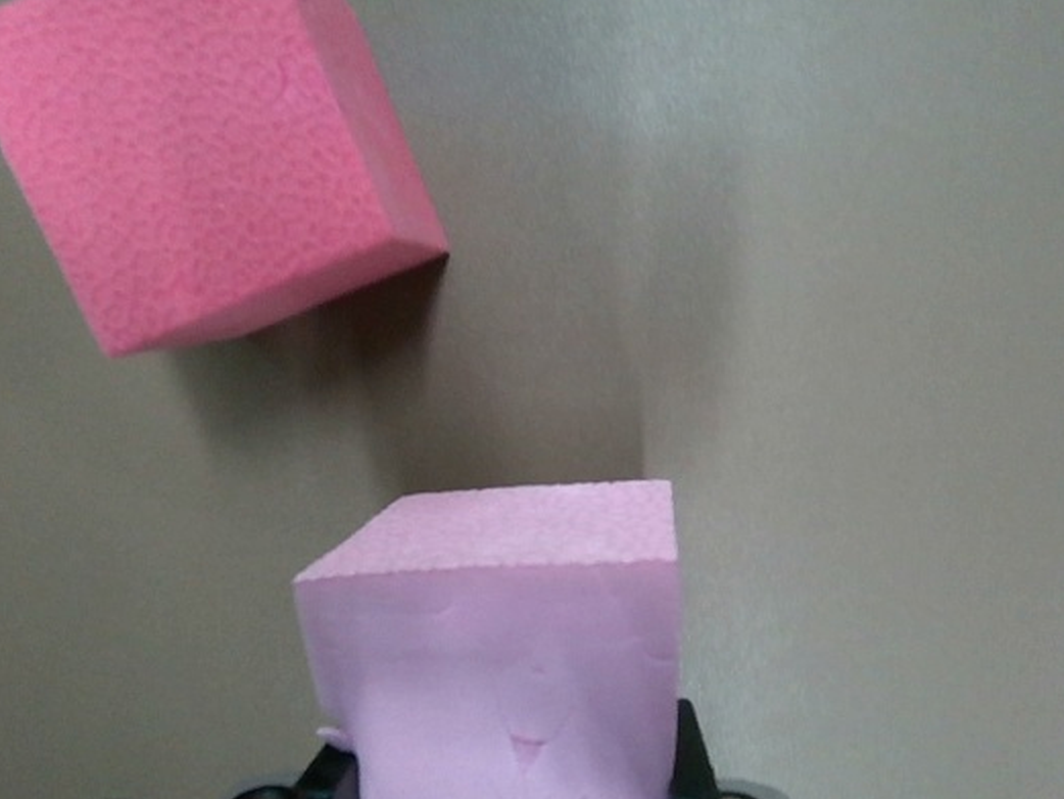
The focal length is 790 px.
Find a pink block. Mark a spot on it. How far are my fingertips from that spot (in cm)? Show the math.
Where the fingertips would meet: at (524, 763), depth ≈ 16.4 cm
Pink block: at (493, 630), depth ≈ 12.2 cm
Forward = object depth - fingertip depth = 12.2 - 16.4 = -4.2 cm
Right of the fingertips ≈ -0.2 cm
Down from the fingertips ≈ -3.7 cm
Distance = √(forward² + right² + down²) = √((-4.2)² + (-0.2)² + (-3.7)²) = 5.6 cm
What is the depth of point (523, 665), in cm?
12.3
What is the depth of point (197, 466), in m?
0.211
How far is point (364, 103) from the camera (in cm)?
16.1
